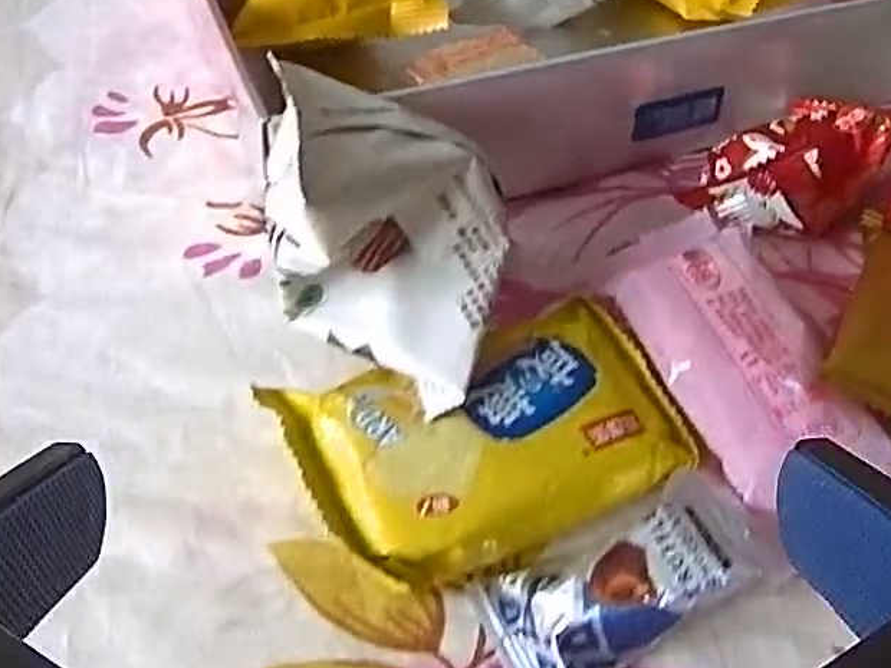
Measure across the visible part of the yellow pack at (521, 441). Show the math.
True size ~ 8.6 cm
Edges: (313, 501), (674, 398)
Apparent size = sqrt((674 - 313)**2 + (501 - 398)**2) = 375 px
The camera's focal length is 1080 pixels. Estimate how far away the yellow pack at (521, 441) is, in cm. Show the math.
Distance from the camera = focal length * true size / apparent size = 1080 * 8.6 / 375 = 24.8 cm
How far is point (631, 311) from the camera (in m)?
0.26
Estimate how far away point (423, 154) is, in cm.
23.4
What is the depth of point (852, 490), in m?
0.11
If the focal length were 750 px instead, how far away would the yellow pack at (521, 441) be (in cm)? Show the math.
Distance from the camera = focal length * true size / apparent size = 750 * 8.6 / 375 = 17.2 cm
